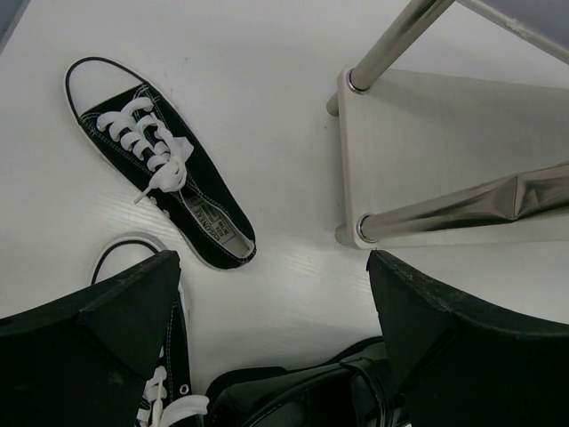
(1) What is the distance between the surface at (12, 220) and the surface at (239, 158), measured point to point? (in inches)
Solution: About 9.0in
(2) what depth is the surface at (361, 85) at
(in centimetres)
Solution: About 36.4cm
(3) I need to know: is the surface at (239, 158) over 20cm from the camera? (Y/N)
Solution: Y
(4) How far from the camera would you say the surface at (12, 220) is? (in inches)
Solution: About 12.9in
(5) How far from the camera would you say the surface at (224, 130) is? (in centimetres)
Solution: About 39.2cm
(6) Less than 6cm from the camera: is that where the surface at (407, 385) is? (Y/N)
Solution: N
